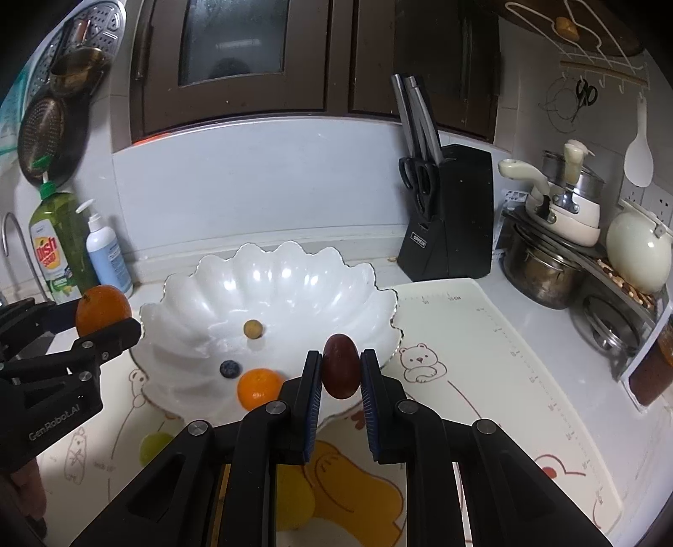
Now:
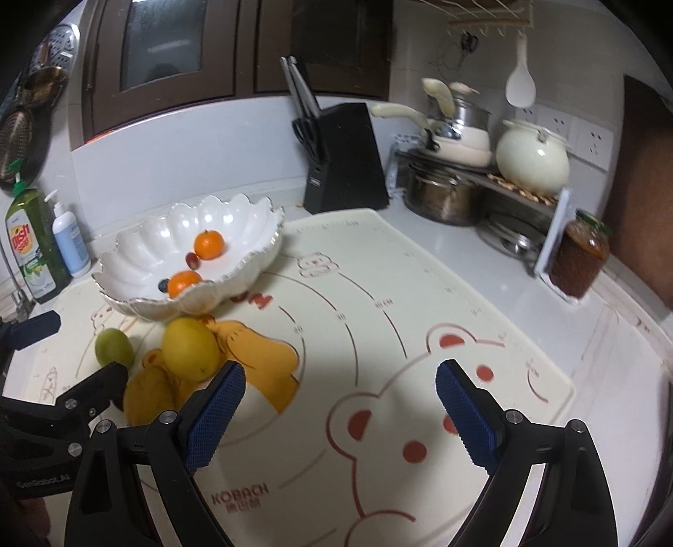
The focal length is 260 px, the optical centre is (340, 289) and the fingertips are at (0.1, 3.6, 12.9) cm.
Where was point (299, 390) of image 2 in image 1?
[400, 538]
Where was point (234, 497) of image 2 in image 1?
out of view
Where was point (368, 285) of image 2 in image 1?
[476, 398]
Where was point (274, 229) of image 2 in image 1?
[380, 318]
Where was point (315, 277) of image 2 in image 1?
[421, 384]
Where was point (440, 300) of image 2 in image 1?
[543, 421]
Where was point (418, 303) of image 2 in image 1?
[523, 427]
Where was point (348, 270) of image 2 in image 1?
[456, 376]
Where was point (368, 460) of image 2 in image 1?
out of view
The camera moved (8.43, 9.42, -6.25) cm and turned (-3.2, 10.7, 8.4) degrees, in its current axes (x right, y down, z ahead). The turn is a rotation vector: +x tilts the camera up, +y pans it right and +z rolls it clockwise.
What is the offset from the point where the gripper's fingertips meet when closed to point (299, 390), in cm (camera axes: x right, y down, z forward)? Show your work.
In image 1: (400, 538)
Lens distortion: too large to triangulate
Depth by eye: about 21.0 cm
Right of the camera: about -3.5 cm
Down from the camera: about 8.7 cm
Offset = (right, down, depth) - fingertips = (-3.5, 8.7, 21.0) - (0.1, 3.6, 12.9) = (-3.6, 5.1, 8.1) cm
If I closed now, would that point be between the fingertips? no
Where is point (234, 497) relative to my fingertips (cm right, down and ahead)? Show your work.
In image 1: out of view, so can't triangulate
Depth by eye: about 13.0 cm
Right of the camera: about -7.5 cm
Down from the camera: about 14.8 cm
Offset = (right, down, depth) - fingertips = (-7.5, 14.8, 13.0) - (0.1, 3.6, 12.9) = (-7.6, 11.2, 0.1) cm
If I closed now, would that point be between the fingertips? no
